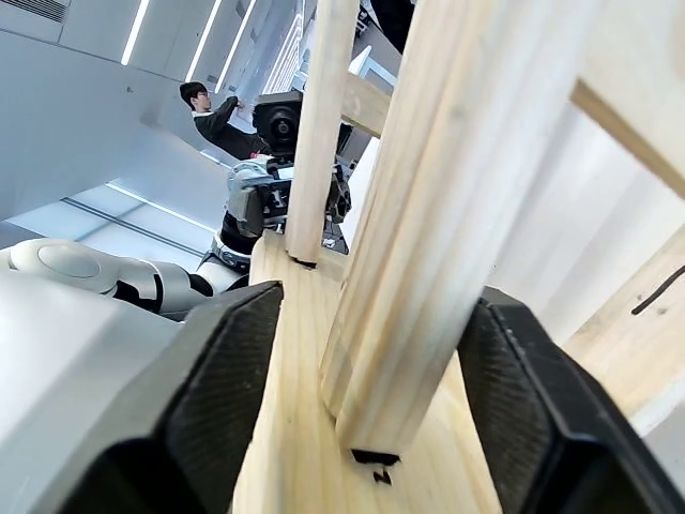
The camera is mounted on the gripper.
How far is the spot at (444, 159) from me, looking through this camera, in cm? It's about 7.1 cm away.
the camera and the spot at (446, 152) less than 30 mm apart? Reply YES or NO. NO
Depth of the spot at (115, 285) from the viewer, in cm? Depth: 29.8 cm.
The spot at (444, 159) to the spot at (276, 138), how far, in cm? The distance is about 22.2 cm.
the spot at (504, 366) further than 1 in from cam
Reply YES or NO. YES
